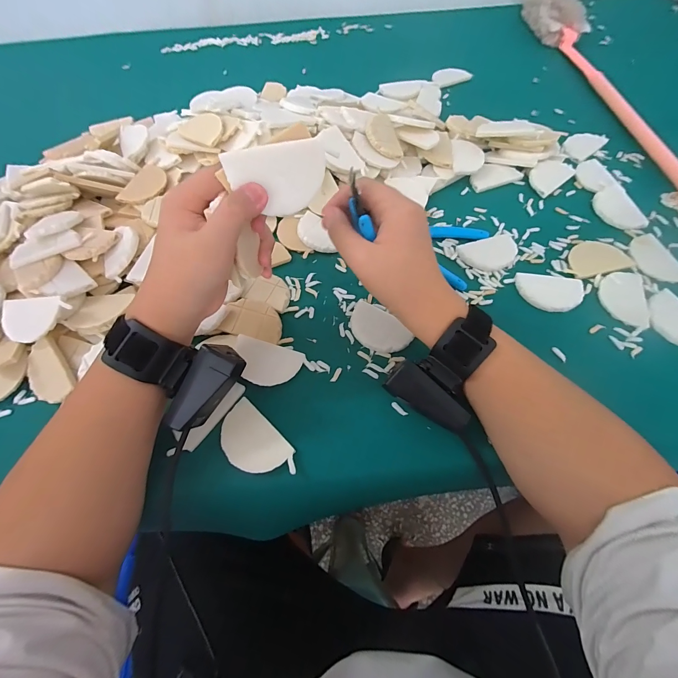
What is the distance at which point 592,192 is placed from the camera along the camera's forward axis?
0.411m

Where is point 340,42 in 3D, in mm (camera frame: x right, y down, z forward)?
(3, -605, 647)

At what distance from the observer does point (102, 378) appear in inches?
8.73

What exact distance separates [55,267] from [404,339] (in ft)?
1.217

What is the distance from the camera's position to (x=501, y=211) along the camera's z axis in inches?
15.99

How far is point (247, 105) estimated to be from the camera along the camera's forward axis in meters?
0.504

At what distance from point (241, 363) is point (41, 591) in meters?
0.186

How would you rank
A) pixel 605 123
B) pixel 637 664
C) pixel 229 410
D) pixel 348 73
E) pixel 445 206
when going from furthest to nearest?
pixel 348 73 → pixel 605 123 → pixel 445 206 → pixel 229 410 → pixel 637 664

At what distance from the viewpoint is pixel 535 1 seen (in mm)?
613

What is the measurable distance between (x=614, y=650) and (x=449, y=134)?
55.3 centimetres

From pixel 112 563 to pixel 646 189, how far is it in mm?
701

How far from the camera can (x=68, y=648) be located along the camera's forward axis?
0.190 metres

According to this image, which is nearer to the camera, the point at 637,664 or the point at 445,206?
the point at 637,664

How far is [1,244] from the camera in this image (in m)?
0.346

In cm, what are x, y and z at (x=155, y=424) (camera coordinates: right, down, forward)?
(-14.3, 6.7, 24.7)

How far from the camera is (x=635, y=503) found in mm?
205

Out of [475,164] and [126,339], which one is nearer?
[126,339]

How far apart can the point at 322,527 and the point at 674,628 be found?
859 millimetres

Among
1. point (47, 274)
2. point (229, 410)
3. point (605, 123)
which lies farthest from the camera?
point (605, 123)

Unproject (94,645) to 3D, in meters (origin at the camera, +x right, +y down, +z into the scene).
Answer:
(-0.155, 0.193, 0.201)

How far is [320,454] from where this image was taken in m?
0.275

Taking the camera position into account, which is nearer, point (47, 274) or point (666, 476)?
point (666, 476)

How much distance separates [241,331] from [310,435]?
12.4 centimetres
